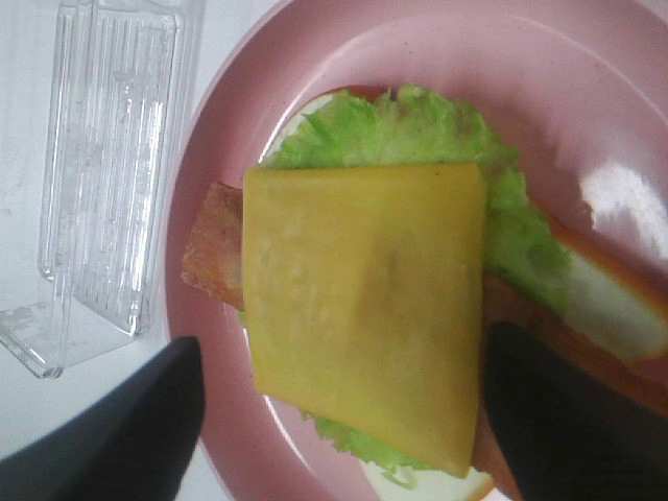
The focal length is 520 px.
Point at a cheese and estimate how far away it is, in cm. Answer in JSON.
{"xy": [362, 256], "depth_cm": 14.7}
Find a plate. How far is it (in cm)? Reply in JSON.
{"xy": [567, 77], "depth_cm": 14.0}
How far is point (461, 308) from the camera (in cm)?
13.2
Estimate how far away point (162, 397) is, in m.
0.10
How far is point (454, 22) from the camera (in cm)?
15.4
